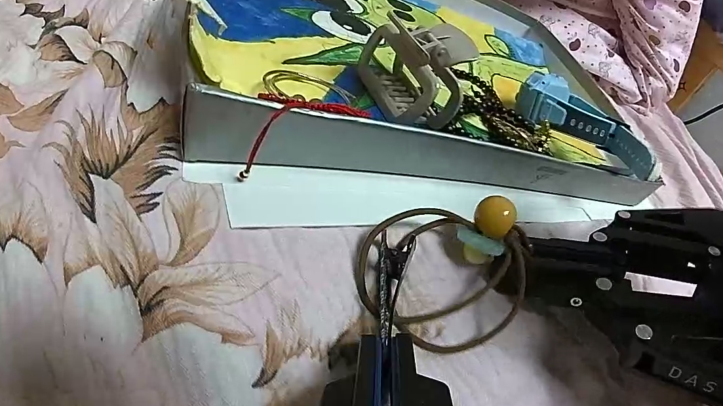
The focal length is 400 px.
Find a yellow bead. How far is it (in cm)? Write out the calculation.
Pixel: (495, 214)
Opposite edges: (478, 203), (510, 227)
Apparent span = sqrt((510 - 478)^2 + (227 - 203)^2) = 40 px
Real span: about 1.6 cm
Depth = focal length * real span / apparent span = 400 * 1.6 / 40 = 16.0 cm
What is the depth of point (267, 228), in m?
0.140
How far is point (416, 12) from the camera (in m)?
0.318
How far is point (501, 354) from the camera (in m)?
0.147
